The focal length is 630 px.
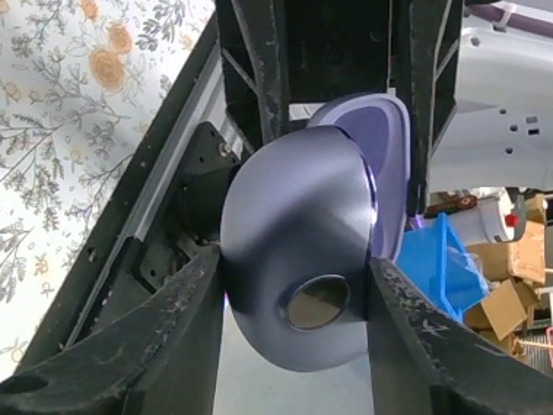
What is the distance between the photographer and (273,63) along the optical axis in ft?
0.579

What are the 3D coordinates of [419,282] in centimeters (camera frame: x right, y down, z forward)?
(19.6, 10.3, 85.5)

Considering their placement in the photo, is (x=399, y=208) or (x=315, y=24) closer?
(x=399, y=208)

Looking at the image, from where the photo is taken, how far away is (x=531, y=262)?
317.9 cm

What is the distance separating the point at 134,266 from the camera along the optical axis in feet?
1.724

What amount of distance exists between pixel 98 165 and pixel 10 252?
11.3 cm

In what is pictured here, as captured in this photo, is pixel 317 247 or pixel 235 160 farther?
pixel 235 160

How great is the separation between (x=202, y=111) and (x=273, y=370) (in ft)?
0.920

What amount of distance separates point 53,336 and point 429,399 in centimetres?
42.7

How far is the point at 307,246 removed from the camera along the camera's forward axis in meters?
0.128

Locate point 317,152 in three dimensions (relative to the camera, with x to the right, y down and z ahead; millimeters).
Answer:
(8, -11, 127)

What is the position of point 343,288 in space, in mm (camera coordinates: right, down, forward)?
(15, 17, 135)

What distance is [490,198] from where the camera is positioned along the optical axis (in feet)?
3.443

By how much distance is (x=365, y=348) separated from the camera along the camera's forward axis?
14.7cm

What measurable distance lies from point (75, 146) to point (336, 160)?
1.367ft

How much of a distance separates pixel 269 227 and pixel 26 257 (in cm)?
36.3

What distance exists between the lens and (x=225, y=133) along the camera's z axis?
685mm

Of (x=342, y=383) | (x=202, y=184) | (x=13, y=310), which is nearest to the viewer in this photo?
(x=13, y=310)

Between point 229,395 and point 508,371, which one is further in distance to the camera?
point 229,395

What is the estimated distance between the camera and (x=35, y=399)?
0.220ft

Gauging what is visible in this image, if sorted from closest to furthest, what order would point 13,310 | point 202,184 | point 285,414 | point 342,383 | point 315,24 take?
point 315,24, point 13,310, point 202,184, point 285,414, point 342,383

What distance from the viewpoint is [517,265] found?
10.412 ft

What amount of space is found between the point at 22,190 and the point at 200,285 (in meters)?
0.374
